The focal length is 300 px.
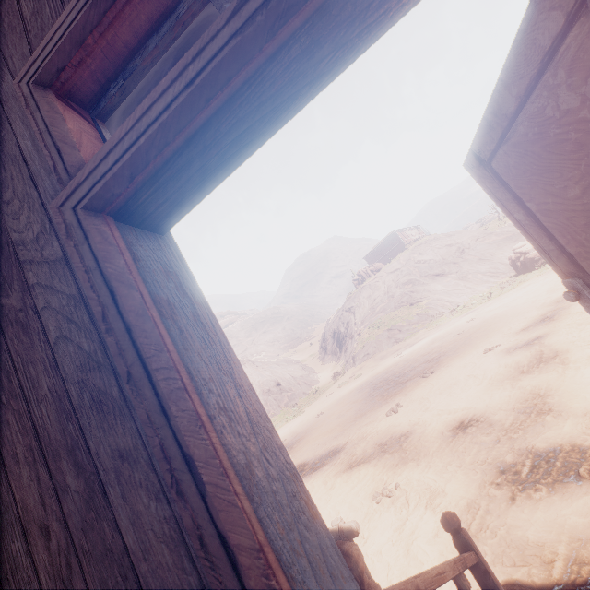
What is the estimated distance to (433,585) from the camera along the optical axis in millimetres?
1172

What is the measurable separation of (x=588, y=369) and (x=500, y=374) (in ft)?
6.53

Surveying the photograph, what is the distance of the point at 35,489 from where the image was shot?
3.04ft

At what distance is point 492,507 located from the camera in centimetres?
352

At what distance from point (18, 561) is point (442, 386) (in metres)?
9.54

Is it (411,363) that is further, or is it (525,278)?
(525,278)

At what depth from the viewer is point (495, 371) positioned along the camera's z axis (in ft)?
23.9

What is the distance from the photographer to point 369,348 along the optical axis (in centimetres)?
2584

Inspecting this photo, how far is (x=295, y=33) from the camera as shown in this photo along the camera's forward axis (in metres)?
0.65

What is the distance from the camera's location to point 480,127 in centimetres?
164

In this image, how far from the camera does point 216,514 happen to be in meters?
0.60

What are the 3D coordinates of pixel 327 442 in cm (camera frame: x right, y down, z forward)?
(114, 512, 1027)

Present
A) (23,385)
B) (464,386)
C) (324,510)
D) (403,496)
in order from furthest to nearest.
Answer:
(464,386) > (324,510) > (403,496) > (23,385)

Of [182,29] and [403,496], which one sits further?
[403,496]

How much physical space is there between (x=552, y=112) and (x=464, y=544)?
8.13ft

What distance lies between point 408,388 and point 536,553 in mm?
8267

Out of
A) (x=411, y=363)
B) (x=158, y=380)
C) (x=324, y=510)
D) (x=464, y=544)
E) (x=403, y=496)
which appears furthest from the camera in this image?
(x=411, y=363)

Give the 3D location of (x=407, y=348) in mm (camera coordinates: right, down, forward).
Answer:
(8074, 3821, 21266)

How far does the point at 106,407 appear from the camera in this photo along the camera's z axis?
2.74 ft

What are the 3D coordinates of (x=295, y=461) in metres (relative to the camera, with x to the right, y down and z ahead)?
(0.02, 5.83, 10.33)

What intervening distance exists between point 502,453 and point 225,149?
18.1 ft

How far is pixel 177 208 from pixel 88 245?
27 centimetres
